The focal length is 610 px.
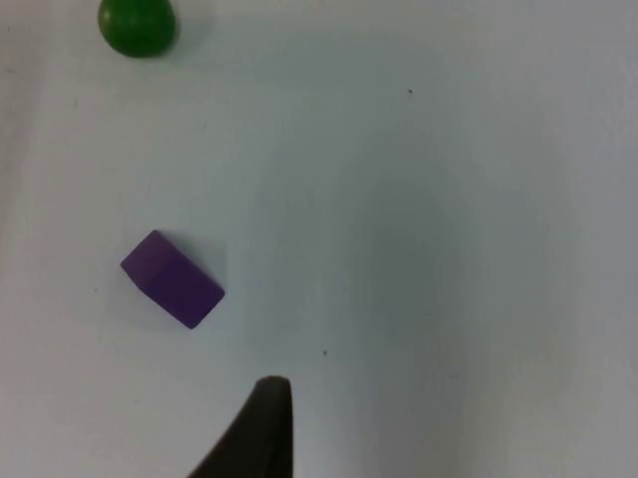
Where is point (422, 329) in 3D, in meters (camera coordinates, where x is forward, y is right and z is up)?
(0.351, 0.060, -0.042)

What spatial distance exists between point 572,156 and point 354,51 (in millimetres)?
152

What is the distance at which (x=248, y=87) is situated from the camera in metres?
0.391

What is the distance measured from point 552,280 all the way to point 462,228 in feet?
0.195

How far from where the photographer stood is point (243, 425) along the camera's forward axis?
0.312 ft

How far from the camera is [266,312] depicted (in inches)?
14.01

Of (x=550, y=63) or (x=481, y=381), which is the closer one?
(x=481, y=381)

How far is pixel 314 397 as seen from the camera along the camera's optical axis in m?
0.344

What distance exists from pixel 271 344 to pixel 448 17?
240 millimetres

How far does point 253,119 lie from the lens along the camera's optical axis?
15.16 inches

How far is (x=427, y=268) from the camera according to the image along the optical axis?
360 mm

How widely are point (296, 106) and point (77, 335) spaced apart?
0.631ft

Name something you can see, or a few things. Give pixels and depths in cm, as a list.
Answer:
- ball (136,24): 36.8 cm

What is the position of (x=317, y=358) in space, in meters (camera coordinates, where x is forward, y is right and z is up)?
(0.349, 0.000, -0.059)

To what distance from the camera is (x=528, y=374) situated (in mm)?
344

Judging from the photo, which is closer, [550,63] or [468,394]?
[468,394]

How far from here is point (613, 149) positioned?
0.374 meters
